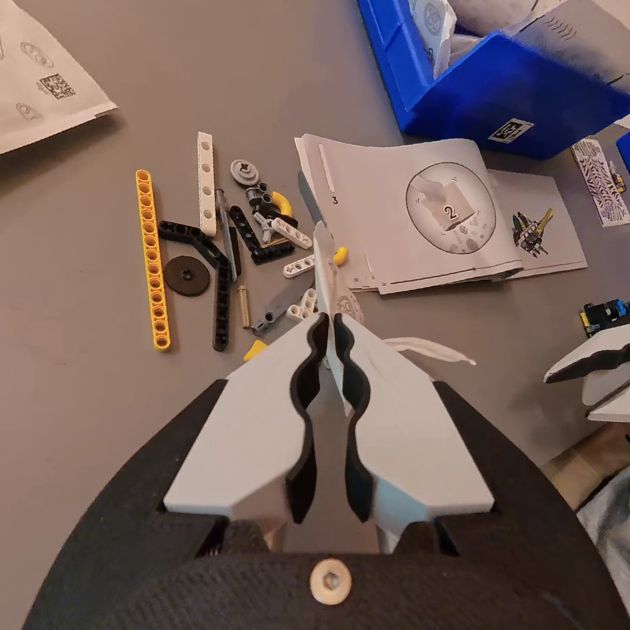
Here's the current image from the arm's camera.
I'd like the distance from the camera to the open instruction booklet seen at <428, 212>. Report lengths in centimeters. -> ~29.8 cm
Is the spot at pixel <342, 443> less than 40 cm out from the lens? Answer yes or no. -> yes
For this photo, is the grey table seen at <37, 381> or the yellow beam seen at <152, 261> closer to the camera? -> the grey table
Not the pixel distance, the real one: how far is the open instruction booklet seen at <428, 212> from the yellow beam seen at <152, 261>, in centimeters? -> ~21.9 cm
